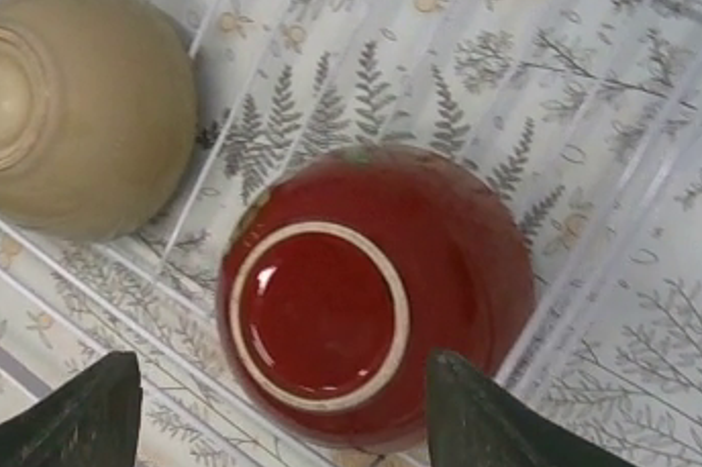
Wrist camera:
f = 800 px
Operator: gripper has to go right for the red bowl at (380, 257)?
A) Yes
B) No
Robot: A) Yes
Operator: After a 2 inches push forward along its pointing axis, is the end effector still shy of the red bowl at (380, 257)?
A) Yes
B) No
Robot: A) Yes
